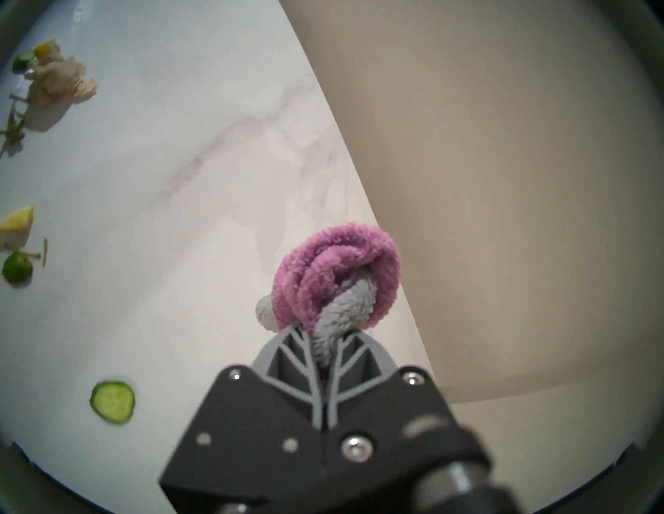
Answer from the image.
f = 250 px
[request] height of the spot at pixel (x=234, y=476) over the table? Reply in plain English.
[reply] Measured up from the table, the spot at pixel (x=234, y=476) is at 6.7 inches.
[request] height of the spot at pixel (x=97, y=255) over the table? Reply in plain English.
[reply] Measured up from the table, the spot at pixel (x=97, y=255) is at 0.0 inches.
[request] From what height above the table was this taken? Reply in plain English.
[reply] The lens's height over the table is 8.6 inches.
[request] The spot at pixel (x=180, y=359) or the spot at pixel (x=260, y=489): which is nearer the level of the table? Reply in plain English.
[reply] Of the spot at pixel (x=180, y=359) and the spot at pixel (x=260, y=489), the spot at pixel (x=180, y=359) is lower.
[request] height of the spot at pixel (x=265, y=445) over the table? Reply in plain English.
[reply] Relative to the table, the height of the spot at pixel (x=265, y=445) is 6.7 inches.
